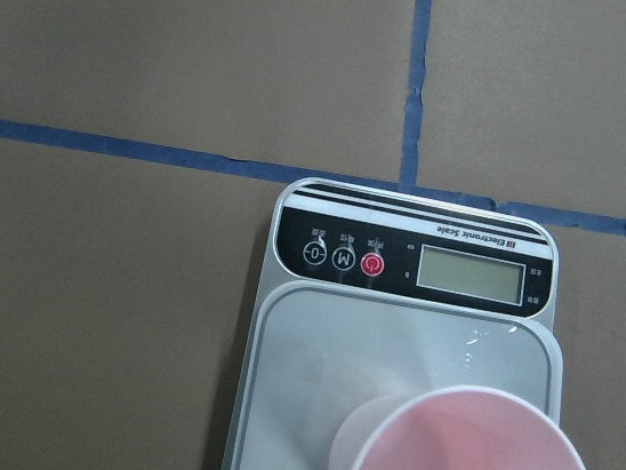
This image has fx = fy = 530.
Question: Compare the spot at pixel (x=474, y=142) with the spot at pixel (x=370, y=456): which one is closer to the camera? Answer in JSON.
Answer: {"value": "spot at pixel (x=370, y=456)"}

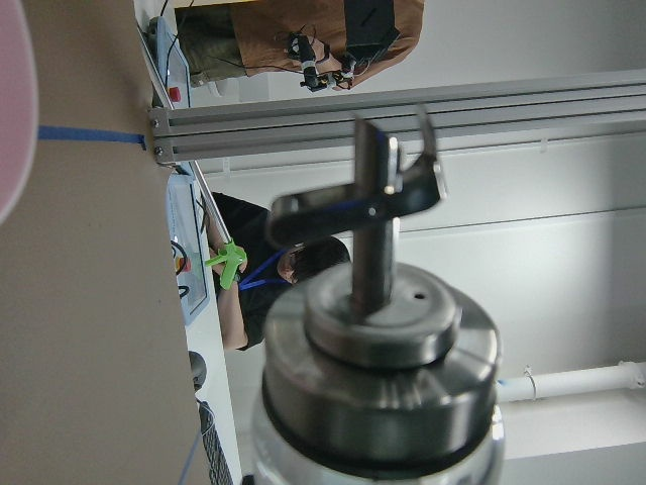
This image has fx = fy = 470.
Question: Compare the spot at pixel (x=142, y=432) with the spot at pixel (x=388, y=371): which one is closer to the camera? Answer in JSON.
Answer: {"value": "spot at pixel (x=388, y=371)"}

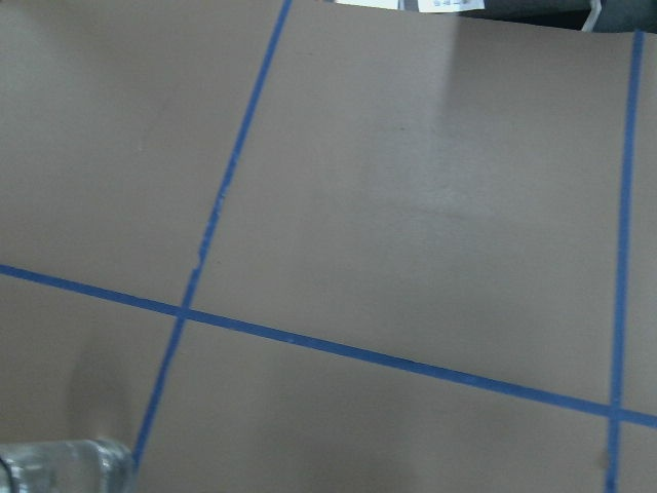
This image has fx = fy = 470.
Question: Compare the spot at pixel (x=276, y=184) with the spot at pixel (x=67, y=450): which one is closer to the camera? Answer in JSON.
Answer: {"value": "spot at pixel (x=67, y=450)"}

